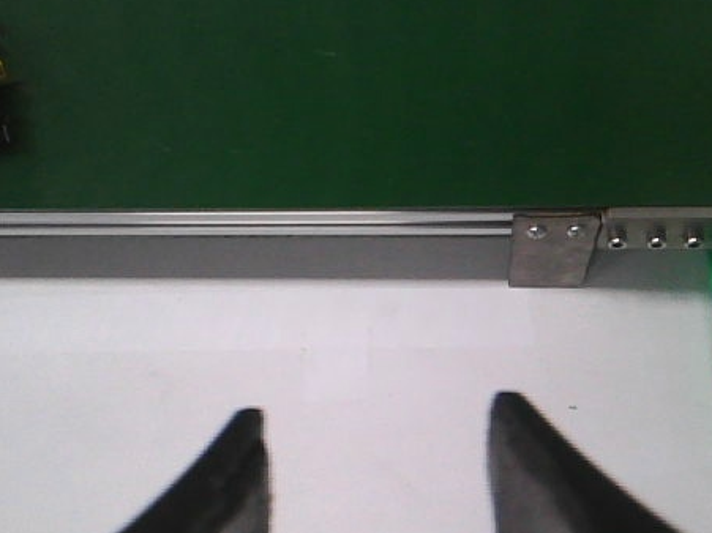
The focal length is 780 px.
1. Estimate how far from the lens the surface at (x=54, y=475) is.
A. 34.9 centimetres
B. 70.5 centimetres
A
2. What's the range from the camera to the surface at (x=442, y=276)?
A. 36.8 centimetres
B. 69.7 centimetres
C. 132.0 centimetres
A
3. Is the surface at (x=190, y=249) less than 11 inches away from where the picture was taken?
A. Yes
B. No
B
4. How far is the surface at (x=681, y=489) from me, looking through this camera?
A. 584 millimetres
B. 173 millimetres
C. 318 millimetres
C
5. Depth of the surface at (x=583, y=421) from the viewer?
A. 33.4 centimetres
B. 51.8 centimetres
A
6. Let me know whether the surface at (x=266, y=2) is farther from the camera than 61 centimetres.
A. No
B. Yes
A
